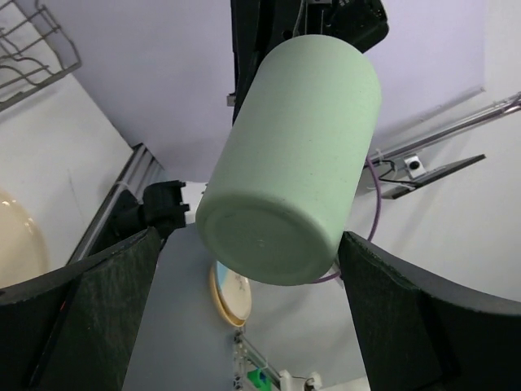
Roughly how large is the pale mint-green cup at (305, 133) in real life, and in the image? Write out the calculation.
Real span ~ 13.1 cm
Opposite edges: (248, 277), (342, 41)
Span in the image = sqrt((342 - 248)**2 + (277 - 41)**2) = 254 px
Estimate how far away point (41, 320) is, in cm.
7.1
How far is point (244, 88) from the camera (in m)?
0.219
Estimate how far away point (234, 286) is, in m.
0.911
